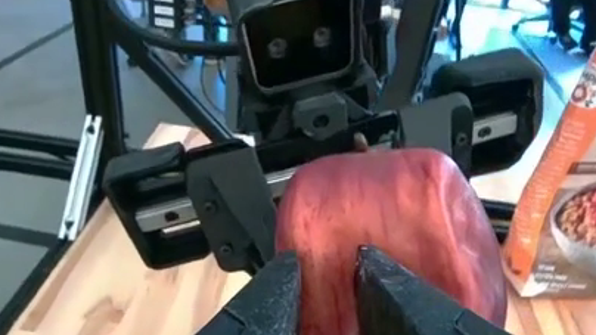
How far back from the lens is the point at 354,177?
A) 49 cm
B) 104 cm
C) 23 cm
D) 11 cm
D) 11 cm
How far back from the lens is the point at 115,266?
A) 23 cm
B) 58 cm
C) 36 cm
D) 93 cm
C) 36 cm
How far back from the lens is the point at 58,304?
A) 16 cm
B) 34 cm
B) 34 cm
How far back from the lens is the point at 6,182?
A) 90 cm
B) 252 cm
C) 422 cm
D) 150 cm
D) 150 cm
